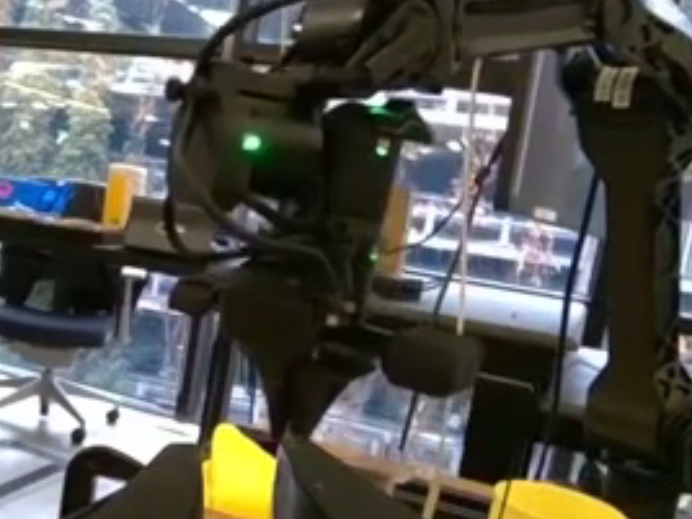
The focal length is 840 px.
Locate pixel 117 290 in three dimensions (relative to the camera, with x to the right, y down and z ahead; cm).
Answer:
(-94.9, 12.4, 337.3)

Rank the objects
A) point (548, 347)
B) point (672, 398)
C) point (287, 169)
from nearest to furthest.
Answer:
point (287, 169), point (672, 398), point (548, 347)

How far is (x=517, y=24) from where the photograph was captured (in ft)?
1.724

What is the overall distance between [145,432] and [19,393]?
574 millimetres

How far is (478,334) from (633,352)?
1.700ft

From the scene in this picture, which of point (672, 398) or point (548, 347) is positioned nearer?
point (672, 398)

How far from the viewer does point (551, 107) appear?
1.093m

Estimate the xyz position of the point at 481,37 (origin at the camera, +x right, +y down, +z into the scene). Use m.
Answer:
(0.071, -0.123, 0.505)

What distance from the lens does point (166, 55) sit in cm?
352.1

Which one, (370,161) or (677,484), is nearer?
(370,161)

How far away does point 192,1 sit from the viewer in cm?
350.4

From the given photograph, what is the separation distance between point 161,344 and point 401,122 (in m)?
3.180

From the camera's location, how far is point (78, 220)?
7.411 ft

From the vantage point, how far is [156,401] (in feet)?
11.650

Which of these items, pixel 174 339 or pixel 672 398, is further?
pixel 174 339

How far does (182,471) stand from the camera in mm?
90

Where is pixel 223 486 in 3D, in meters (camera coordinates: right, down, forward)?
(-0.105, 0.195, 0.700)

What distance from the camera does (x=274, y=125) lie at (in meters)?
0.459

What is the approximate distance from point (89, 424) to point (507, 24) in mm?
3218

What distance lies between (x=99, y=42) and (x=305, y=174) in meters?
3.378

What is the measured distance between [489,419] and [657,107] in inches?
25.75

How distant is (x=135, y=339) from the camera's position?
11.672ft

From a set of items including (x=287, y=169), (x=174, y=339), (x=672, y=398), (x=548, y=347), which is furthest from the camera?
(x=174, y=339)
